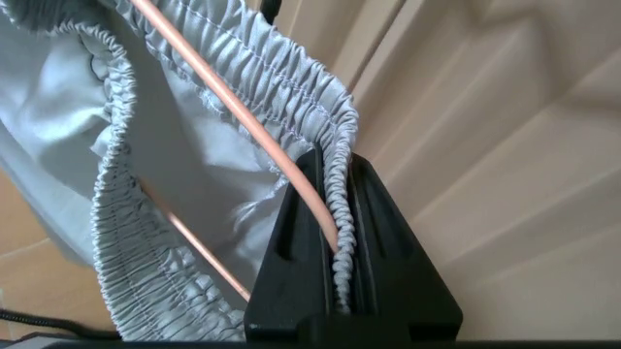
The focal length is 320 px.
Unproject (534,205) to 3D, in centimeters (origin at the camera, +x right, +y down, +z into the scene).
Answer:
(36.3, 4.9, 50.2)

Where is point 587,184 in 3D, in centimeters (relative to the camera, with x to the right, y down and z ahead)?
(39.4, 1.4, 43.9)

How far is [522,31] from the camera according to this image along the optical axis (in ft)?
1.39

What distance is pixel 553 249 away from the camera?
0.51m

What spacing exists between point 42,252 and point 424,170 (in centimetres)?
99.7

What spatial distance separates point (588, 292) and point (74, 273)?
1.15m

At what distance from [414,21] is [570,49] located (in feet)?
0.72

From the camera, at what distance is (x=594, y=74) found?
0.39 m

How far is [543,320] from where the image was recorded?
56.5 cm

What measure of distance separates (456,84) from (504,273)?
36.5 centimetres

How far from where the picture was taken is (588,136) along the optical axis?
41.7 centimetres

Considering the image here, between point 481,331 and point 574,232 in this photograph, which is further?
point 481,331

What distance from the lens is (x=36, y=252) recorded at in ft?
2.70

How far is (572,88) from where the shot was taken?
0.41 m

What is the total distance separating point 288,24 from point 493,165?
0.53 metres

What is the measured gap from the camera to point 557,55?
404 millimetres

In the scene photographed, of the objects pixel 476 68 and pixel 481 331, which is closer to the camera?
pixel 476 68

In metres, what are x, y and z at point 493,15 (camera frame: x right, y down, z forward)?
(0.258, -0.224, 0.435)

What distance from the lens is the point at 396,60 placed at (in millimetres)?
573

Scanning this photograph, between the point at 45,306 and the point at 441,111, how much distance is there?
1.07 meters
